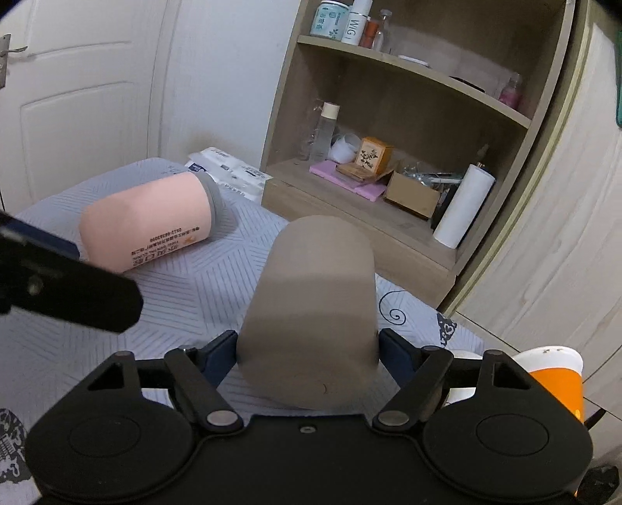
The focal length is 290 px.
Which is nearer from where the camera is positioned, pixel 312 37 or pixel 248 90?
pixel 312 37

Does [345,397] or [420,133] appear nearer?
[345,397]

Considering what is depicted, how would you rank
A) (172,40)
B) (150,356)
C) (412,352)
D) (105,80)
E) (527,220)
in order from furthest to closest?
1. (172,40)
2. (105,80)
3. (527,220)
4. (150,356)
5. (412,352)

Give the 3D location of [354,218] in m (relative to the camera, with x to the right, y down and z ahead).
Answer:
(0.091, -0.097, 0.546)

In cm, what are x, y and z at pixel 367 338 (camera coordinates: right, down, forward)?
(2.6, 2.9, 11.9)

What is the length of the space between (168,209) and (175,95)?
124.7 cm

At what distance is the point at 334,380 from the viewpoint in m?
0.117

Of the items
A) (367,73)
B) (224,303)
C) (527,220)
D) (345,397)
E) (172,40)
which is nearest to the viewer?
(345,397)

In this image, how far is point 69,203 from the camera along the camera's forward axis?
237 mm

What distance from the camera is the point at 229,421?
2.18 inches

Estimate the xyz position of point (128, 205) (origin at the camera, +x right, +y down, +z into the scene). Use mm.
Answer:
(-127, -46, 175)

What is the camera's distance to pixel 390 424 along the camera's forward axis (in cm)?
5.3

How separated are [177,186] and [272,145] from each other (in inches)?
17.61

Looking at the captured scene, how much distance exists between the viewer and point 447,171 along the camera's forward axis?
0.655 m

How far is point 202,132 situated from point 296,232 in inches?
45.89

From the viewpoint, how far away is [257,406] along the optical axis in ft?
0.503

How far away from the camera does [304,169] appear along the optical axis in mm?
652

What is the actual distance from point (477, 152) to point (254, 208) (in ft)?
1.947

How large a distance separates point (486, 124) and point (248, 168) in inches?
27.35

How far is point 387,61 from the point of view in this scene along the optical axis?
390mm

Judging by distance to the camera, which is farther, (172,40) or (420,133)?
(172,40)

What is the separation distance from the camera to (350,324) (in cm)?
11.7

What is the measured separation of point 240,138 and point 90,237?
983 millimetres
